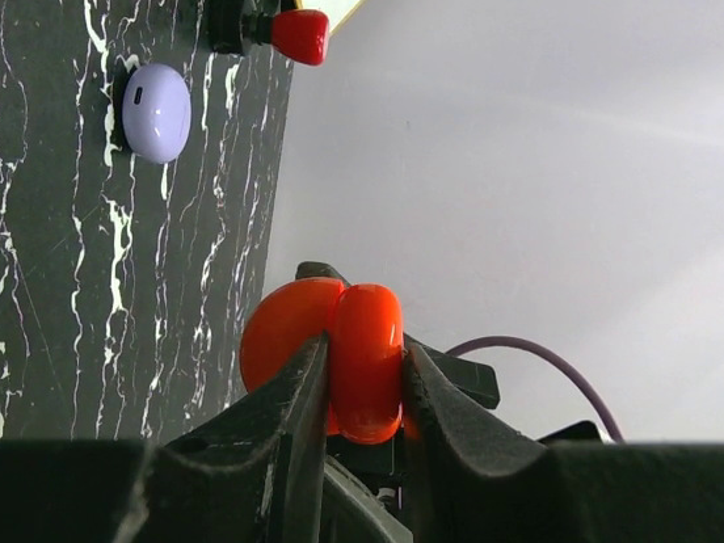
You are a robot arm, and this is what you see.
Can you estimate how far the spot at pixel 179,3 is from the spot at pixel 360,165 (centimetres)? 40.6 cm
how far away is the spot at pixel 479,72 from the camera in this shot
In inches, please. 26.2 in
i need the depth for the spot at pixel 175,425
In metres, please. 0.418 m
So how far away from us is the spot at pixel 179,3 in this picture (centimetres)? 29.5 cm
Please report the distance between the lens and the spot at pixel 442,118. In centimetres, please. 67.6 cm
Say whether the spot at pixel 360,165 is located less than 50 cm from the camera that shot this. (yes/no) no
